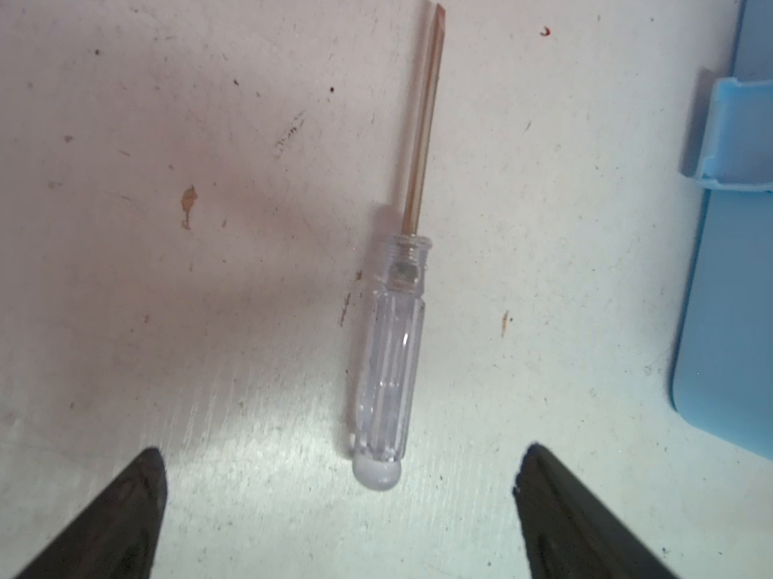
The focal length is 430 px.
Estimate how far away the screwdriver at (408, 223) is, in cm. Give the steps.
Physical size ≈ 15.2 cm
Opposite edges: (371, 488), (439, 4)
Apparent size = √((439 − 371)² + (488 − 4)²) = 489 px
Depth = focal length × physical size / apparent size = 430 × 15.2 / 489 = 13.4 cm
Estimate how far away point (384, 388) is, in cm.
13.8
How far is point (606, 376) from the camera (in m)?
0.193
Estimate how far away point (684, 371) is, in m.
0.206
